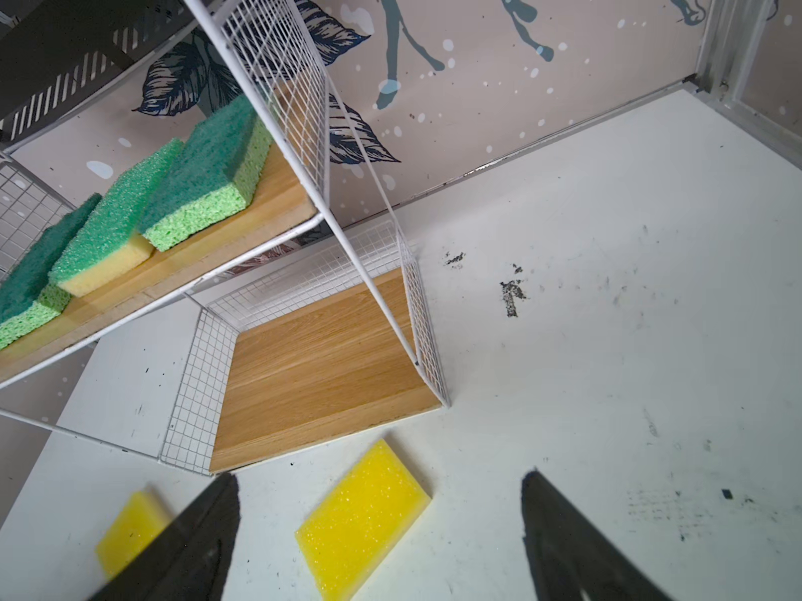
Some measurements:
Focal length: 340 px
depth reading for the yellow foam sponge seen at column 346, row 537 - 29.4 centimetres.
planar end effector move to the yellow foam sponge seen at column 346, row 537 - 2.7 centimetres left, 22.1 centimetres down.
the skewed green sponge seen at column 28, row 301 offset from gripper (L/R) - 22.2 centimetres left.
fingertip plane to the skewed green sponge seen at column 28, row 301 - 13.2 centimetres.
